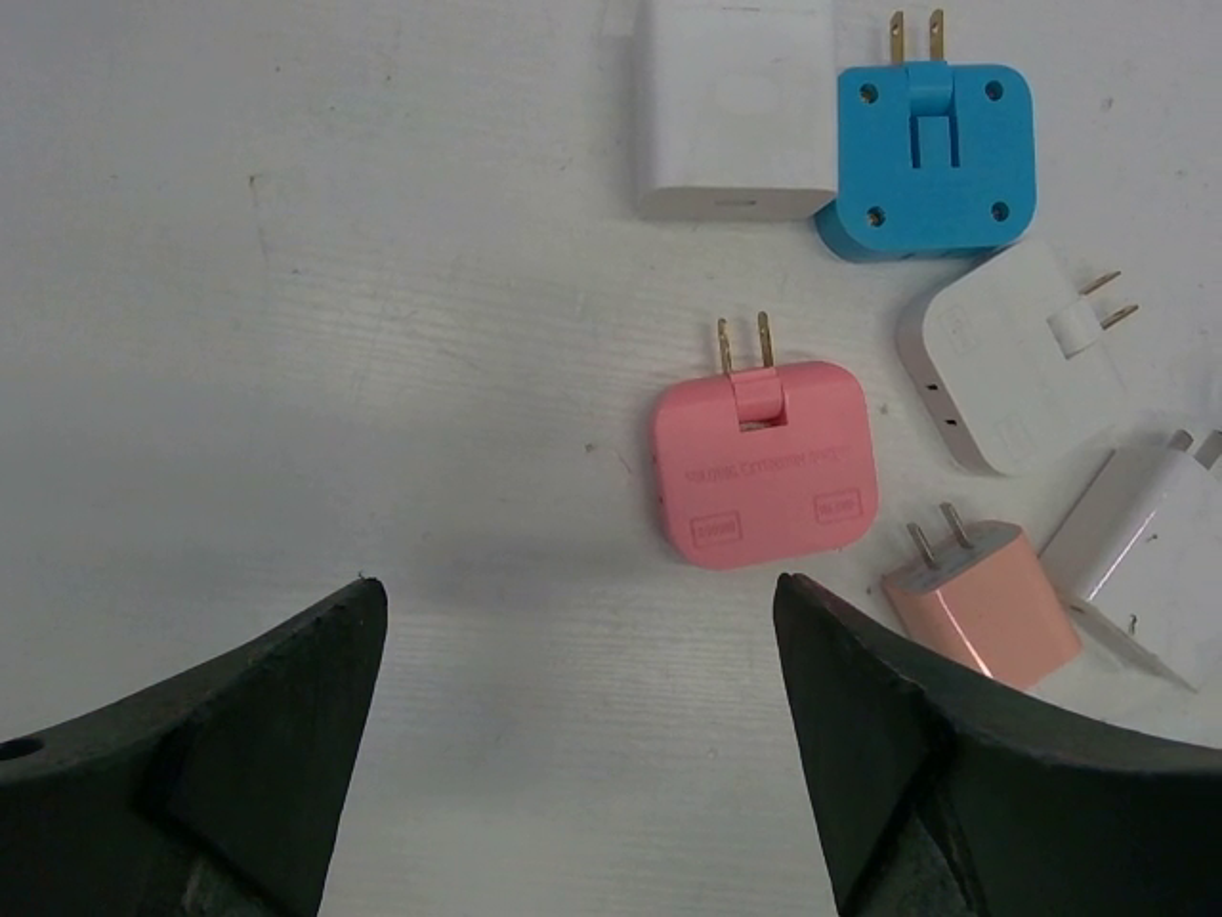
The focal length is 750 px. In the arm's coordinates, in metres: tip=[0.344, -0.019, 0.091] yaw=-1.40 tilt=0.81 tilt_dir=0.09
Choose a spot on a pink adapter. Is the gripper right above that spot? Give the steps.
Pink adapter: pixel (762, 465)
Spot straight below the gripper: (569, 536)
Offset right in the image ≈ 0.055 m
Offset up in the image ≈ 0.023 m
Image right, in the arm's axes = (cos(yaw), sin(yaw)) = (cos(-1.40), sin(-1.40)) = (0.170, -0.985)
Image up, in the arm's axes = (-sin(yaw), cos(yaw)) = (0.985, 0.170)
Move = offset right · image right + offset up · image up = 0.055 · (0.170, -0.985) + 0.023 · (0.985, 0.170) = (0.032, -0.050) m
Target = tip + move = (0.344, -0.019) + (0.032, -0.050) = (0.376, -0.069) m
Distance to move = √(0.032² + (-0.050)²) = 0.059 m
Lined up (within 0.02 m)? 0.059 ≥ 0.02, so no
